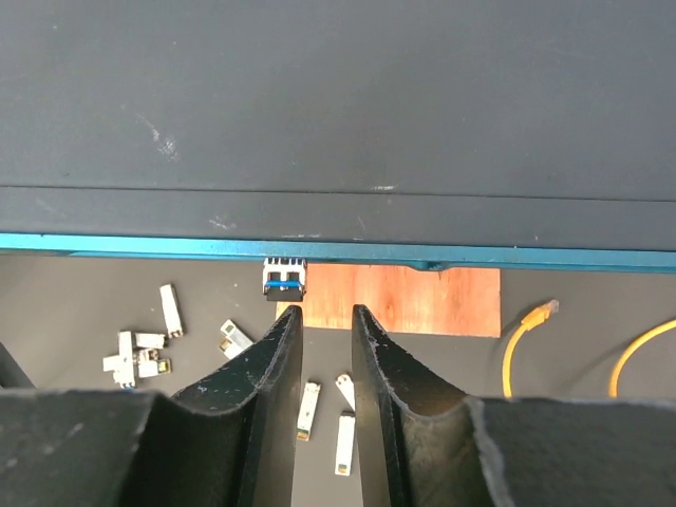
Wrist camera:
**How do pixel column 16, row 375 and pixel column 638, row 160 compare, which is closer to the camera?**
pixel column 638, row 160

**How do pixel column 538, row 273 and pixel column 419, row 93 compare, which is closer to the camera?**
pixel column 419, row 93

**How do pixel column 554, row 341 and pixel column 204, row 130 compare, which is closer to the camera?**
pixel column 204, row 130

